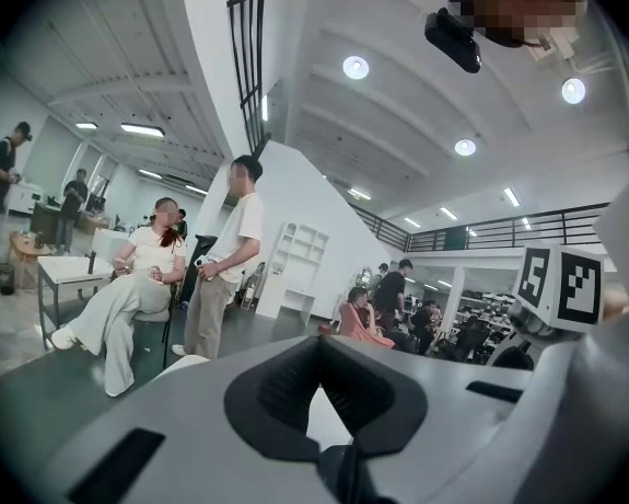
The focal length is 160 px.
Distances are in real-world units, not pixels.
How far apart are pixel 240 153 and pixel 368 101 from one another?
14.090 feet

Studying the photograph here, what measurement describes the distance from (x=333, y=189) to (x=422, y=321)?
12.254 ft

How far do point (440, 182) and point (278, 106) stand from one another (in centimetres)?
649.1

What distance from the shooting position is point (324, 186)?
3.917 meters

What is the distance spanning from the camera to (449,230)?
15.451 feet

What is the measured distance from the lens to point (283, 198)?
362.6 centimetres

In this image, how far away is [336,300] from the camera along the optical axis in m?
3.866

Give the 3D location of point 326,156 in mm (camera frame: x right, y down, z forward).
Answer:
(515, -4201, 6668)

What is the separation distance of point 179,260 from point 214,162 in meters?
2.801

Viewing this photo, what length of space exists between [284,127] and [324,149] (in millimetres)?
2042

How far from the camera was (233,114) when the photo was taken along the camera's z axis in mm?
1748

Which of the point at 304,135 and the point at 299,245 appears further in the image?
the point at 304,135

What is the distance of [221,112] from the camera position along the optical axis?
4.894 feet

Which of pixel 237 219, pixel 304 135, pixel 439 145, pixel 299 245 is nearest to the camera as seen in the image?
pixel 237 219

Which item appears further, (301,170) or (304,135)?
(304,135)

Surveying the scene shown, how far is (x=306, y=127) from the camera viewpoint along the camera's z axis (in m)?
5.489

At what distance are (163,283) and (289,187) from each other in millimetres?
3274

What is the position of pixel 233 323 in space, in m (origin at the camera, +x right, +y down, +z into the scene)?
(-1.163, 1.028, 2.139)

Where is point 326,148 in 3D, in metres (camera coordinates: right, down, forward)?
(0.490, -4.327, 6.267)

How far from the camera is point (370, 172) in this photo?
22.192 ft

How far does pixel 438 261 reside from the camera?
460.4 centimetres

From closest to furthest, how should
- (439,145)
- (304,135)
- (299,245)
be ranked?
1. (299,245)
2. (439,145)
3. (304,135)

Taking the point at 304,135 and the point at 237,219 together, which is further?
the point at 304,135
